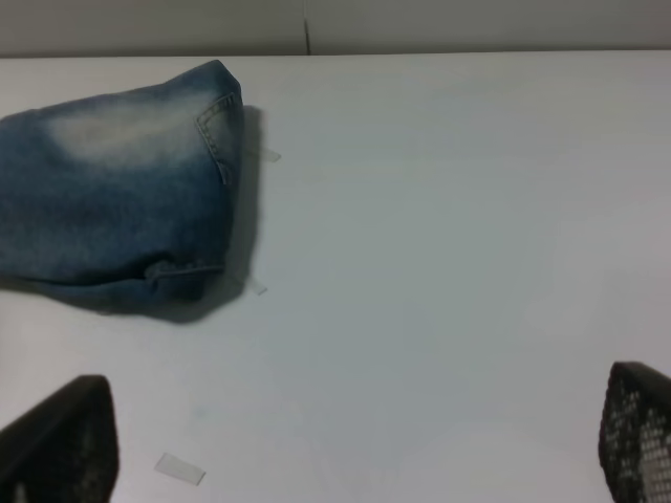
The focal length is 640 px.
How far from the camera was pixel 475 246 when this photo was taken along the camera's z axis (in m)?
0.492

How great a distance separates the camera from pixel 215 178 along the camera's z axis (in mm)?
498

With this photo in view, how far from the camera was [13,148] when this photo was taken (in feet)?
1.662

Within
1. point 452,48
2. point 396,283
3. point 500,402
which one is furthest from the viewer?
point 452,48

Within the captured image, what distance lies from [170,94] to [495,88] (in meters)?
0.309

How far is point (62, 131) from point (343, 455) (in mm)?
347

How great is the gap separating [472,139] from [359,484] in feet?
1.084

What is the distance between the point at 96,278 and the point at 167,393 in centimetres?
10.1

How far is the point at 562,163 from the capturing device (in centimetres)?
55.0

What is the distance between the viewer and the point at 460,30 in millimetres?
665

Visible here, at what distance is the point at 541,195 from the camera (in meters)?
0.526

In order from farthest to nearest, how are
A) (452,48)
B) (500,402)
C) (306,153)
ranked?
(452,48)
(306,153)
(500,402)

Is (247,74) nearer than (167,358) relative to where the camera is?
No

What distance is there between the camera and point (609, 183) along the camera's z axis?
0.532m

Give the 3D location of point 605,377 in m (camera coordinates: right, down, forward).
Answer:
(0.172, 0.080, 0.413)

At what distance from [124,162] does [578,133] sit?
0.392 metres

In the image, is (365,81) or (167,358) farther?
(365,81)

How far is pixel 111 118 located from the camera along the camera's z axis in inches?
21.46

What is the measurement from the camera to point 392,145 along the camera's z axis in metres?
0.578

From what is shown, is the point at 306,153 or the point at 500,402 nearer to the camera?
the point at 500,402

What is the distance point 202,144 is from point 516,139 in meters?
0.275

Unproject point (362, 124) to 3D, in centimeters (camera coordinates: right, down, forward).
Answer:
(2.3, -12.1, 59.9)

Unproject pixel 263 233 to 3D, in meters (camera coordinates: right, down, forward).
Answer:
(-0.060, -0.016, 0.512)
